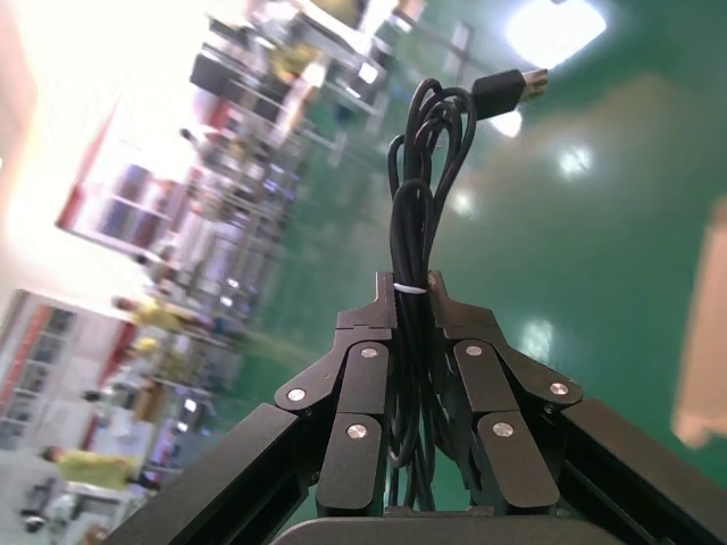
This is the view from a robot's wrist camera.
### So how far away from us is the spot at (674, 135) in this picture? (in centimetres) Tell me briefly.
The spot at (674, 135) is at a depth of 69.3 cm.

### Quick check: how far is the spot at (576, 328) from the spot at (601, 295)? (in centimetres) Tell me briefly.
As the crow flies, the spot at (576, 328) to the spot at (601, 295) is 6.1 cm.

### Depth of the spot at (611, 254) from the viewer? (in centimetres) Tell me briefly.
The spot at (611, 254) sits 71.2 cm from the camera.

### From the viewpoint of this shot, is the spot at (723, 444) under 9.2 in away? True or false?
false

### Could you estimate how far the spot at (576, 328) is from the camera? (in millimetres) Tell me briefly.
The distance from the camera to the spot at (576, 328) is 723 mm.

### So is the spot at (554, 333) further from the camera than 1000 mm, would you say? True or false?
false

